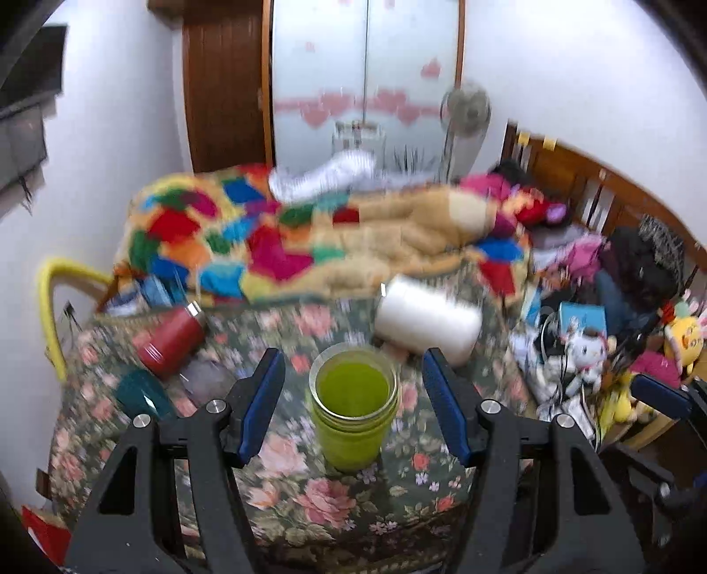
The point at (493,324) and the teal cup @ (142,395) sit about 59.1 cm from each other.
The estimated depth of the red cup @ (170,338) from the camera is 31.8 cm.
The vector from the red cup @ (170,338) to the patchwork blanket @ (274,234) has a length of 45.4 cm.
Looking at the table @ (283,459) and the white roll @ (427,320), the camera sits closer to the table.
From the lens, the patchwork blanket @ (274,234) is about 71.6 cm away.
In the comparison between the point at (161,90) and the teal cup @ (142,395), the closer to the camera is the teal cup @ (142,395).
